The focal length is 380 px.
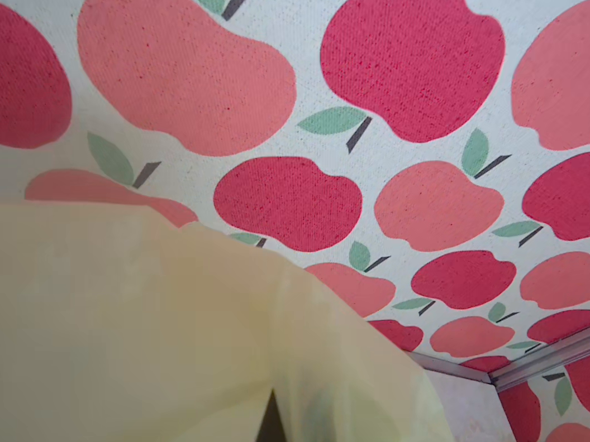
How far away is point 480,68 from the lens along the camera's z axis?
345mm

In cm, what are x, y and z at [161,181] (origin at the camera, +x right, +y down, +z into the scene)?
(-14.3, -4.2, 39.9)

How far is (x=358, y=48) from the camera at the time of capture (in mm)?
315

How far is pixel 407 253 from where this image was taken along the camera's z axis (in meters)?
0.547

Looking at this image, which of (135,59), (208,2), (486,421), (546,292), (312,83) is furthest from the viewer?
(486,421)

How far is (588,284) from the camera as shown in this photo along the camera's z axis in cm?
66.1

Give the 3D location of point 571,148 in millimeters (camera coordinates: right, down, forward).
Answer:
(325, -81, 435)

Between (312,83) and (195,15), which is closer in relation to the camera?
(195,15)

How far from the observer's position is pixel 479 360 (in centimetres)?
84.5

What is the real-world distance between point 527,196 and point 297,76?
1.154 feet

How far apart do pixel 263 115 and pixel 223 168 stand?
0.074 meters

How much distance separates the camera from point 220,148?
1.238 feet

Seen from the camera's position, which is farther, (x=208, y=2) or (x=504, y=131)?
(x=504, y=131)

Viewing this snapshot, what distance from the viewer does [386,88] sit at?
1.144 feet

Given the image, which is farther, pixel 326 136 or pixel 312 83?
pixel 326 136

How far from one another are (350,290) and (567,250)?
33.9 centimetres

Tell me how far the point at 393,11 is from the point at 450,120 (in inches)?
5.41

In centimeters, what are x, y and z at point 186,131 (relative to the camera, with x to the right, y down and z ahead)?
(-10.6, -8.2, 35.8)

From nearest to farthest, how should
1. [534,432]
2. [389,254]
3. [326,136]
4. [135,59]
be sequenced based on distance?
[135,59], [326,136], [389,254], [534,432]

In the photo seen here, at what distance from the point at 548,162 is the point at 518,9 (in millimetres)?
208

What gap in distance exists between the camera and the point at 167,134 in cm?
35.8

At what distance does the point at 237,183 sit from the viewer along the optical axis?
0.415 metres

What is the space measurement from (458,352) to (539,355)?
18.6 cm
